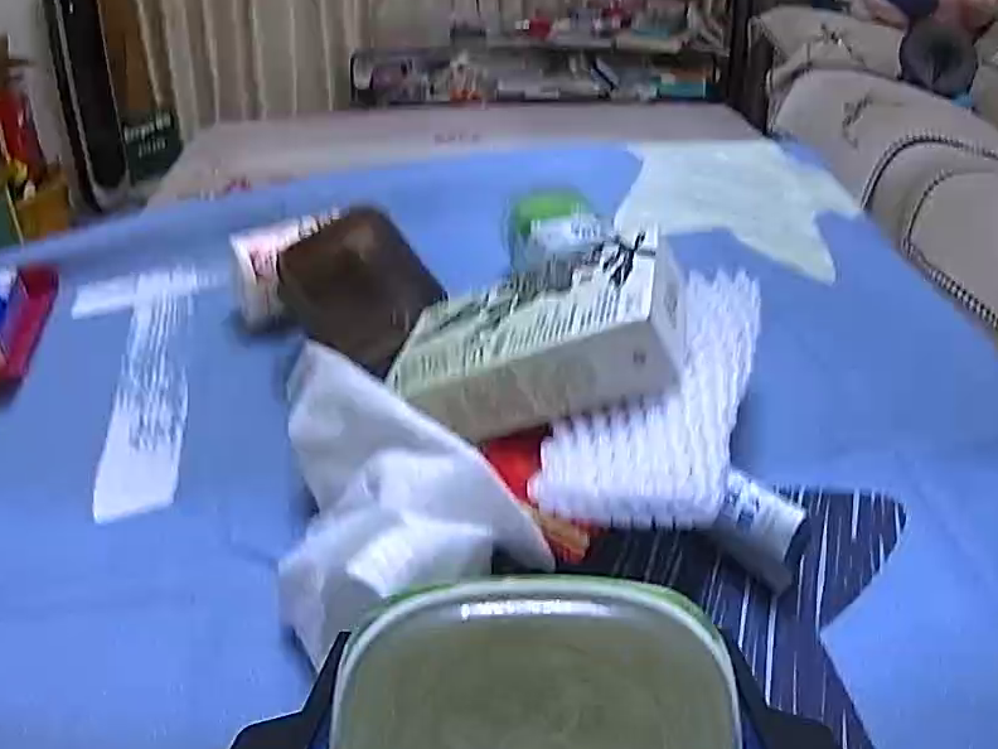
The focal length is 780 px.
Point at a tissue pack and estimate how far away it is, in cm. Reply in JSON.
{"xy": [547, 343], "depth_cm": 25.2}
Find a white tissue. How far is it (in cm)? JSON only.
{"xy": [415, 508], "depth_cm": 23.7}
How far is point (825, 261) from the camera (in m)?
0.461
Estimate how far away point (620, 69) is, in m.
2.407
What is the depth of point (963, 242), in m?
1.293
